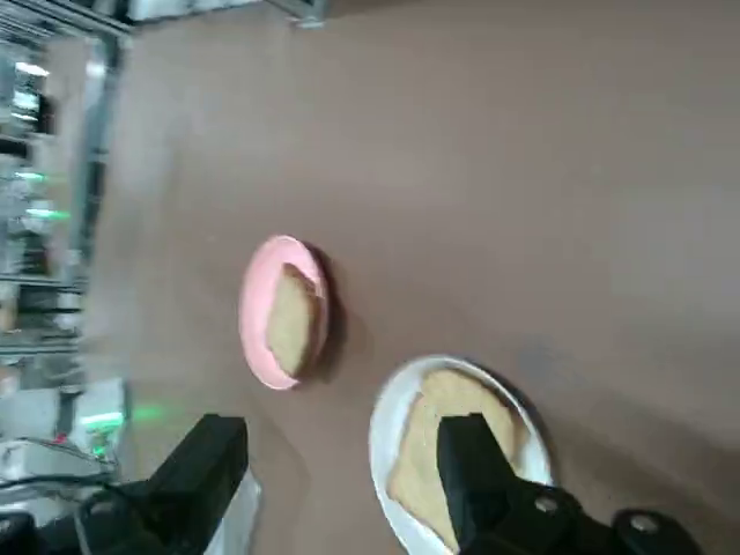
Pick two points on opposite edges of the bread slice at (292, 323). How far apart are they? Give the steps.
Physical span ≈ 12.3 cm
Edges: (286, 373), (300, 272)
Apparent span = √((300 − 286)² + (373 − 272)²) = 102 px
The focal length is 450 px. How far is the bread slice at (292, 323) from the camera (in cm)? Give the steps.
Depth = focal length × physical span / apparent span = 450 × 12.3 / 102 = 54.3 cm
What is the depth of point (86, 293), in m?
1.739
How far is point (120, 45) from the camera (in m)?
1.575
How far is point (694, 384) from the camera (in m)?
0.266
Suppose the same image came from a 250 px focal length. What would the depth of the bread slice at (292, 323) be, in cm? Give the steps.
Depth = focal length × physical span / apparent span = 250 × 12.3 / 102 = 30.1 cm
